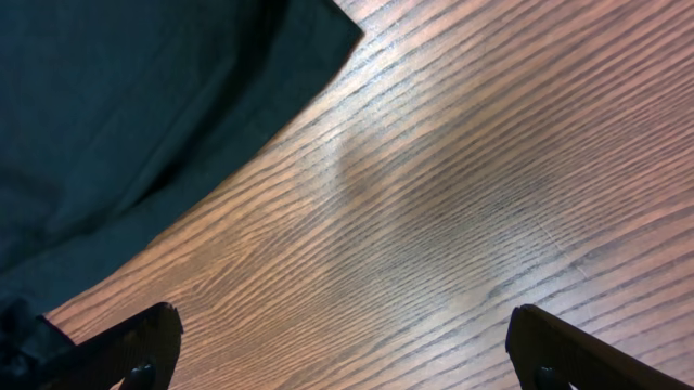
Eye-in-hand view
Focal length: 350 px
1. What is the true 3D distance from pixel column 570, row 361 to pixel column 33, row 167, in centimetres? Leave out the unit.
32.7
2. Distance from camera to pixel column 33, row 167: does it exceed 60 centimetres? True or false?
false
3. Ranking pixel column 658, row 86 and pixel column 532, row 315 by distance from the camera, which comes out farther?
pixel column 658, row 86
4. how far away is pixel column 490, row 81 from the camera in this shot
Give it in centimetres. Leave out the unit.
17.4
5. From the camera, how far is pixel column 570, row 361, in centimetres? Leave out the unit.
7.0
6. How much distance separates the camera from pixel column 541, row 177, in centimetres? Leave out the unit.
18.1
